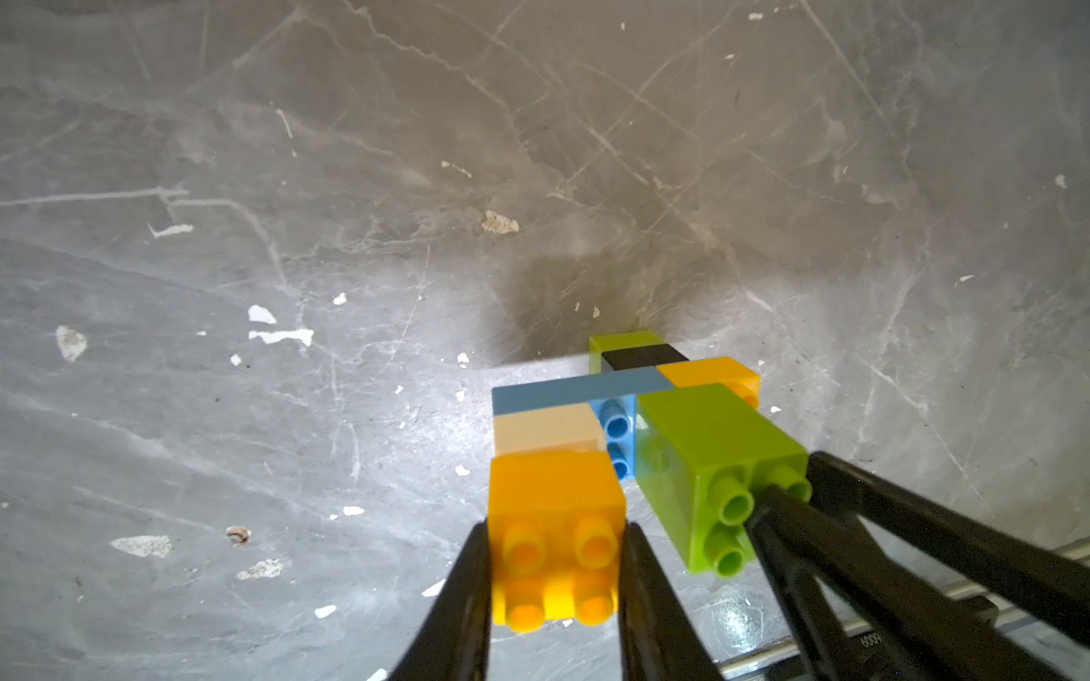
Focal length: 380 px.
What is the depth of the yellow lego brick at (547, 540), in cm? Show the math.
Real size ≈ 3.0 cm
Edges: (490, 544), (621, 537)
Size in the image = √((621 − 490)² + (544 − 537)²) = 131 px
Distance = focal length × real size ÷ size in the image = 380 × 3.0 ÷ 131 = 8.7 cm
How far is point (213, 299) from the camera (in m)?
0.148
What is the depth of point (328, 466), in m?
0.176
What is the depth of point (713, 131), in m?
0.166
